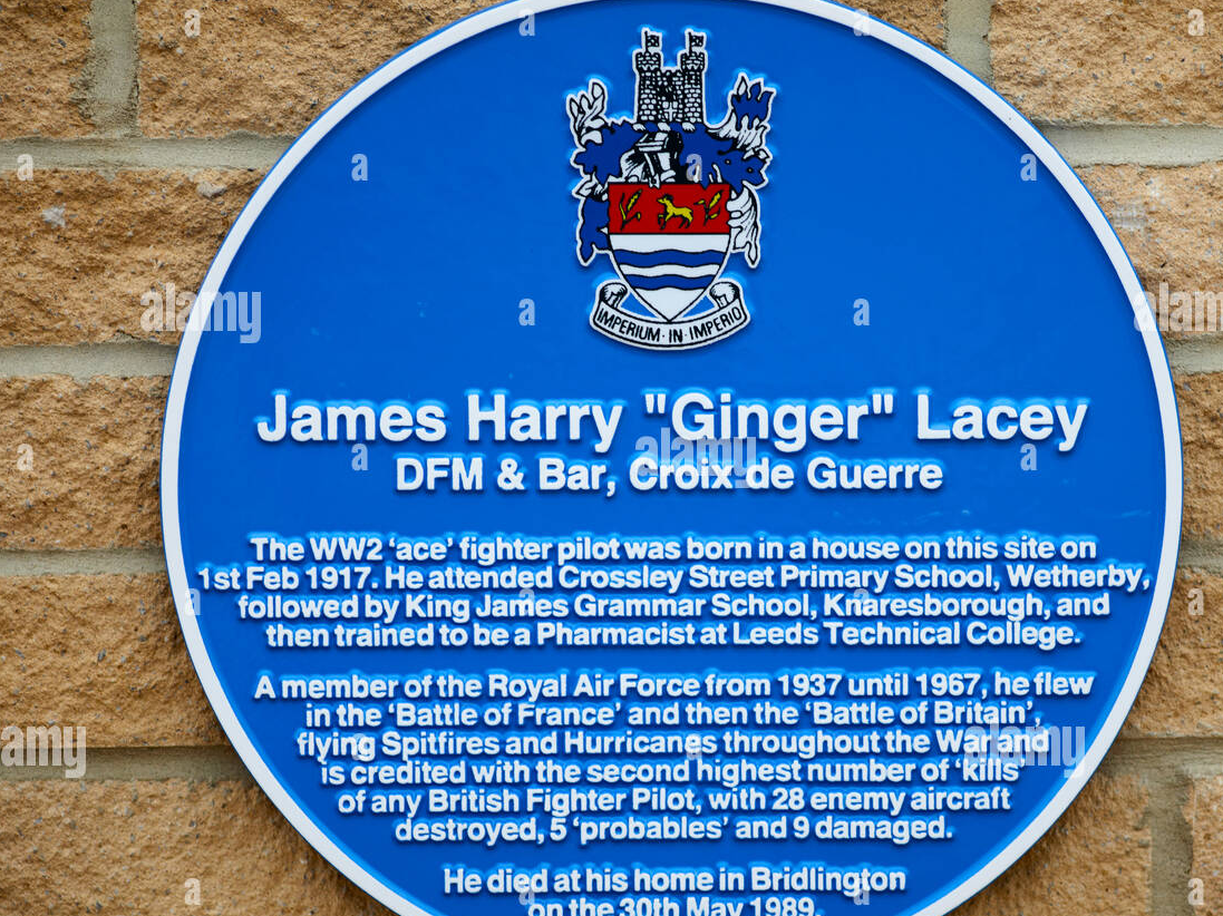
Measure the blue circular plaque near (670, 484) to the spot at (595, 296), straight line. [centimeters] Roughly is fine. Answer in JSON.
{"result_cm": 10}
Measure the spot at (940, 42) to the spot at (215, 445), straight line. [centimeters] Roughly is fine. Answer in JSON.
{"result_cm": 40}
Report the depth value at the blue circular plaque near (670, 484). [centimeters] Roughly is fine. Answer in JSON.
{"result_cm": 67}
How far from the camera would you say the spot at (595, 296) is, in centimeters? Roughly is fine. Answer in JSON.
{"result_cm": 67}
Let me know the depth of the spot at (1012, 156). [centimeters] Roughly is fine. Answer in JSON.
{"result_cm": 67}
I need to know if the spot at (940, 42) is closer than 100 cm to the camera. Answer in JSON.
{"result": true}
